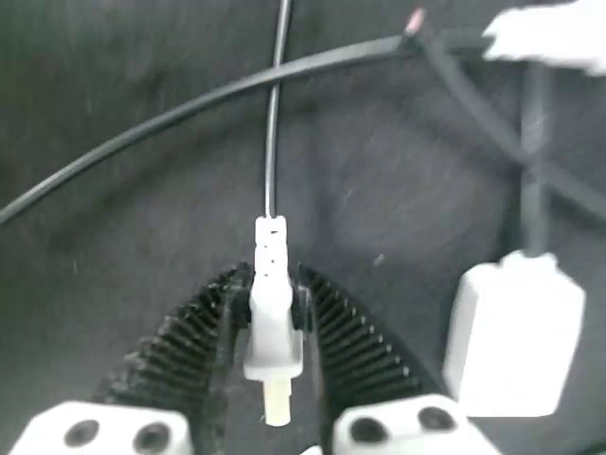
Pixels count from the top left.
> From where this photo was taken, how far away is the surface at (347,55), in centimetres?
11.8 cm
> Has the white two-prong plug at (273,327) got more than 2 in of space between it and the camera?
yes
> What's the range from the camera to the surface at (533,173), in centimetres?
13.2 cm
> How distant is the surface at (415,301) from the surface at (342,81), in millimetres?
79 mm
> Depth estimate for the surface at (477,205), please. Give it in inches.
5.3 in
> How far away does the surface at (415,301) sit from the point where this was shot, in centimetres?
15.0 cm
